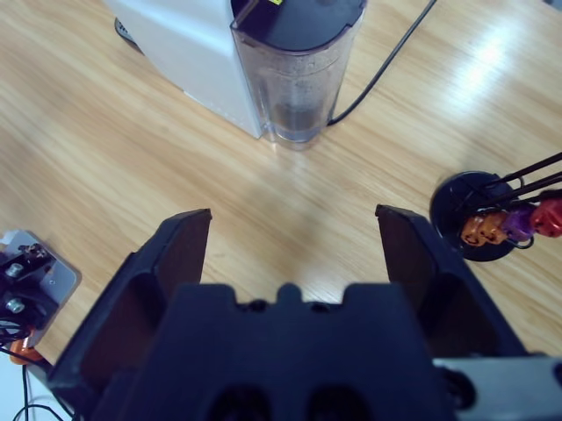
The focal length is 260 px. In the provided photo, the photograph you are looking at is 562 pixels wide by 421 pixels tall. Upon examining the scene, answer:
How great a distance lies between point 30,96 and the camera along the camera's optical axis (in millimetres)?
367

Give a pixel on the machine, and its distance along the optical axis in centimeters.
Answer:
(190,43), 22.1 centimeters

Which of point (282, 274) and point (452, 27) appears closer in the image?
point (282, 274)

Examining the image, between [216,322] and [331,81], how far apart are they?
0.757 ft

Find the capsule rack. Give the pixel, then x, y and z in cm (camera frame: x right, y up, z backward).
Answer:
(500, 220), at (20.2, 0.2, -24.7)

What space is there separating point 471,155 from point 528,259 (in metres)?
0.14

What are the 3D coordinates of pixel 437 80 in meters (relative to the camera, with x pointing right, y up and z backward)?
(0.201, 0.193, -0.349)

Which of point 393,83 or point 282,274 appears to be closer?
point 282,274

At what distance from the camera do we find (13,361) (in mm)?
300

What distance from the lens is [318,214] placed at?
12.99 inches

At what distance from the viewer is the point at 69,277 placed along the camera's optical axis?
32.1 centimetres

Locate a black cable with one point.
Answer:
[386, 62]

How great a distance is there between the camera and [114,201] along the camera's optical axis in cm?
34.0

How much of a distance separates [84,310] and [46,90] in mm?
322

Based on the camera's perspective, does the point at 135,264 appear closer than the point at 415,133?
Yes

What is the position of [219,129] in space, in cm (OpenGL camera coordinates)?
(-9.2, 12.6, -35.0)

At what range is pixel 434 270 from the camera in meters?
0.07

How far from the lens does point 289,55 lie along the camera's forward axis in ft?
0.58

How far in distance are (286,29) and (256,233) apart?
0.702 feet

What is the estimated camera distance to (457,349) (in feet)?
0.23
